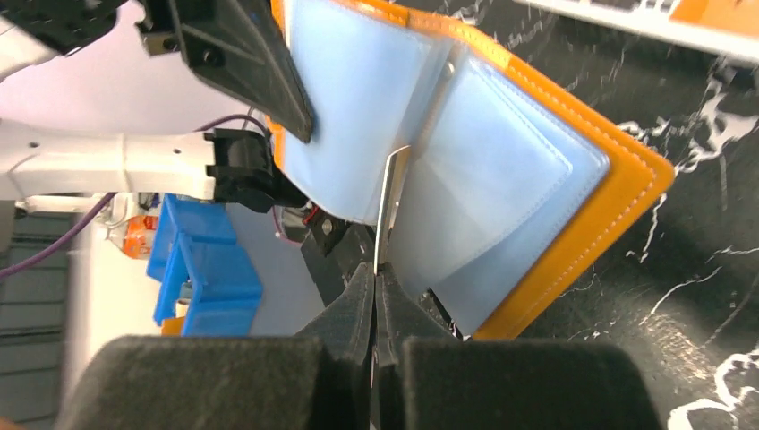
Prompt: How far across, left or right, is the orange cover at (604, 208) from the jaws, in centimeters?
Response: 6.8 cm to the right

